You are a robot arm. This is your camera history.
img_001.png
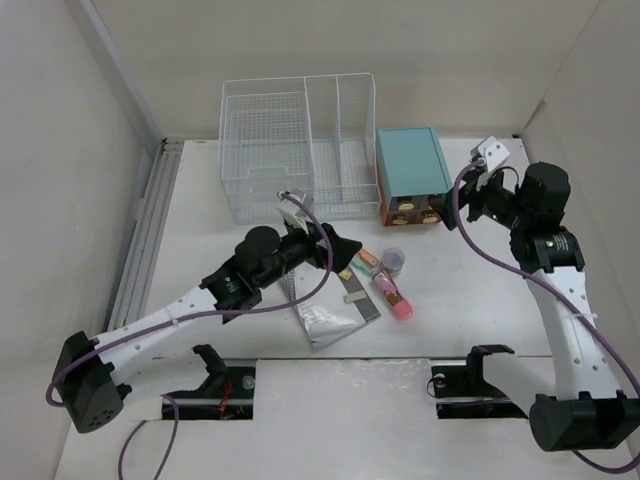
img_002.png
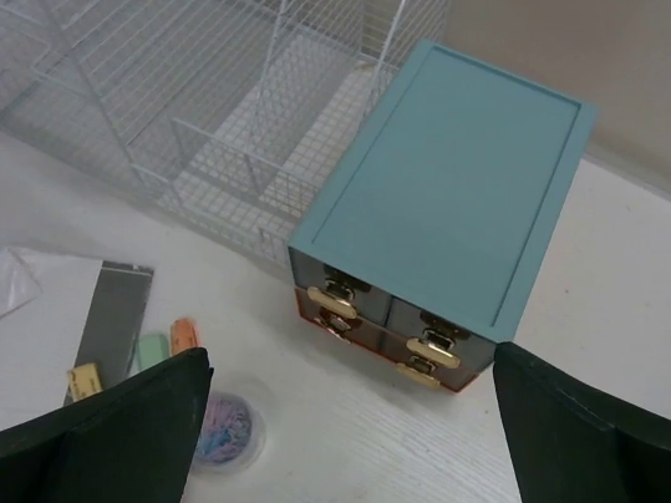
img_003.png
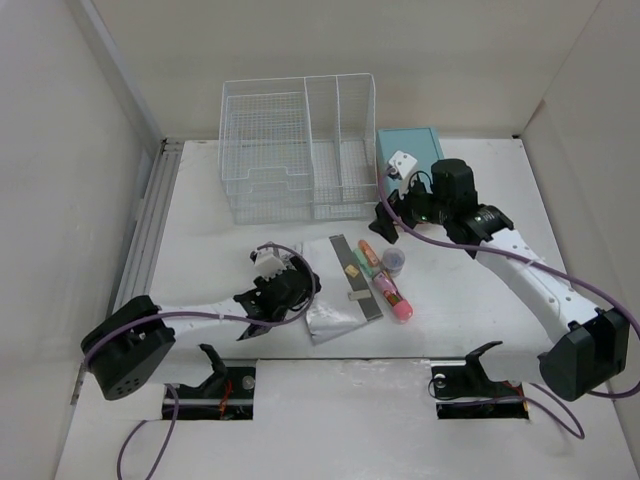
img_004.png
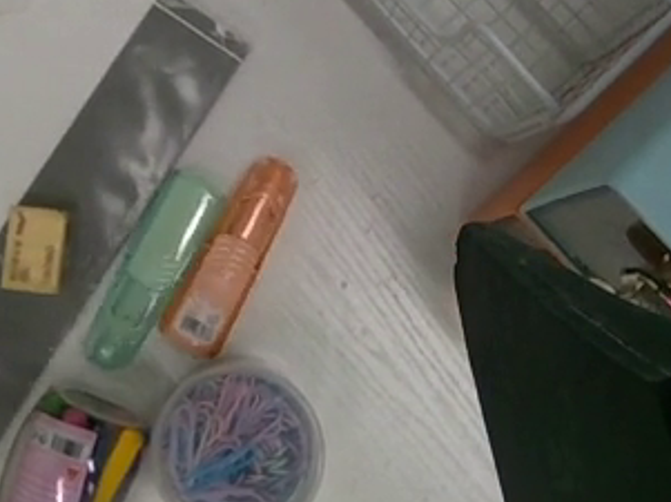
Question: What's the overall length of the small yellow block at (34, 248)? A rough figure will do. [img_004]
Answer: 33 mm

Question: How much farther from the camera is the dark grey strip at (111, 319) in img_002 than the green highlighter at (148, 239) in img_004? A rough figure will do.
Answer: 92 mm

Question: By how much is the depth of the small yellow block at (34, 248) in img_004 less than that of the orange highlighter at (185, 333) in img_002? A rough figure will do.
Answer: 93 mm

